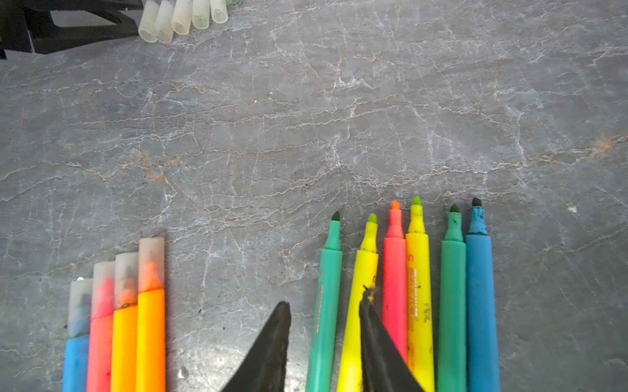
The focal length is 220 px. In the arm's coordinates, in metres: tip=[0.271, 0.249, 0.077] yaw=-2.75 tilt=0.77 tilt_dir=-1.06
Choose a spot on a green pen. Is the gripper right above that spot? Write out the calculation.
Green pen: at (332, 271)
Spot straight below the gripper: (329, 296)
Offset right in the picture: about 0.002 m
Offset up in the picture: about 0.014 m
Picture right, in the arm's axes = (cos(yaw), sin(yaw)) = (cos(-2.75), sin(-2.75)) = (-0.924, -0.382)
Picture up, in the arm's axes = (-sin(yaw), cos(yaw)) = (0.382, -0.924)
Move = offset right * picture right + offset up * picture up = 0.002 * (-0.924, -0.382) + 0.014 * (0.382, -0.924) = (0.004, -0.014) m
Goal = tip + move = (0.271, 0.249) + (0.004, -0.014) = (0.275, 0.235) m
Distance to move = sqrt(0.004^2 + (-0.014)^2) = 0.015 m
Lined up (within 0.02 m)? 0.015 < 0.02, so yes
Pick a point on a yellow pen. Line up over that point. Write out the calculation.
Yellow pen: at (369, 250)
Spot straight below the gripper: (329, 296)
Offset right in the picture: about 0.027 m
Offset up in the picture: about 0.027 m
Picture right, in the arm's axes = (cos(yaw), sin(yaw)) = (cos(-2.75), sin(-2.75)) = (-0.924, -0.382)
Picture up, in the arm's axes = (-sin(yaw), cos(yaw)) = (0.382, -0.924)
Move = offset right * picture right + offset up * picture up = 0.027 * (-0.924, -0.382) + 0.027 * (0.382, -0.924) = (-0.015, -0.035) m
Goal = tip + move = (0.271, 0.249) + (-0.015, -0.035) = (0.256, 0.214) m
Distance to move = sqrt((-0.015)^2 + (-0.035)^2) = 0.038 m
Lined up before moving (within 0.02 m)? 0.038 >= 0.02, so no
